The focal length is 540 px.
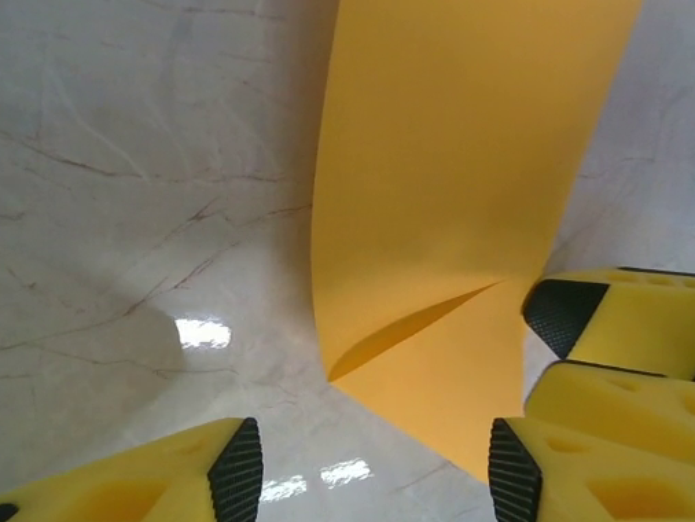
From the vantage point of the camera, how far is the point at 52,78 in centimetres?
6.9

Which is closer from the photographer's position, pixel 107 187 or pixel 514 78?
pixel 107 187

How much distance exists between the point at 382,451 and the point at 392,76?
0.103m

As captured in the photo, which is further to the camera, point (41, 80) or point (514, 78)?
point (514, 78)

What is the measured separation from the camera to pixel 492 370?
172 millimetres

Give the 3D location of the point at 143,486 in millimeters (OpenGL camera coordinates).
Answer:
(-27, -29, -72)

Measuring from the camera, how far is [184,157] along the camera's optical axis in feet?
0.275

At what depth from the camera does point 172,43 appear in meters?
0.076

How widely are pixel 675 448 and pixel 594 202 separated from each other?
4.26 inches

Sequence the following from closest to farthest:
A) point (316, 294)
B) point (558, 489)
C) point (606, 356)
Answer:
1. point (558, 489)
2. point (316, 294)
3. point (606, 356)

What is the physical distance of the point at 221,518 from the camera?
0.074 m

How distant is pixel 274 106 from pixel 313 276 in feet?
0.118

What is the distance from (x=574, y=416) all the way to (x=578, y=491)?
0.038m

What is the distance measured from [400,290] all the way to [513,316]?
0.185 ft

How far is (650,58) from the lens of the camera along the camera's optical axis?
0.530 ft

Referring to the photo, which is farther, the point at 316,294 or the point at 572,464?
the point at 316,294

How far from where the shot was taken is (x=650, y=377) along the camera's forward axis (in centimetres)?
10.1

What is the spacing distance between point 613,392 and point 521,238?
6.5 centimetres

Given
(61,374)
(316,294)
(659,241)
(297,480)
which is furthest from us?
(659,241)

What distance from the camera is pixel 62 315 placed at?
3.23 inches

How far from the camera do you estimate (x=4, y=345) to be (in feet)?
0.259

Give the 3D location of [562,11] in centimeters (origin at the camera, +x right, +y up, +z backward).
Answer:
(5.2, 6.0, -12.5)

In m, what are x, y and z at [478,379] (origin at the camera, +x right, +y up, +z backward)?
(0.041, -0.037, -0.169)
